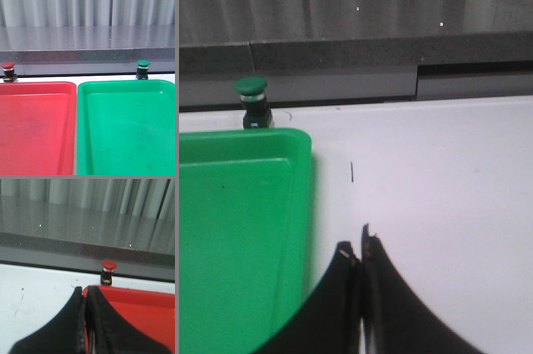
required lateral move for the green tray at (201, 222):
left
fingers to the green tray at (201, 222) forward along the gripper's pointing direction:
196 mm
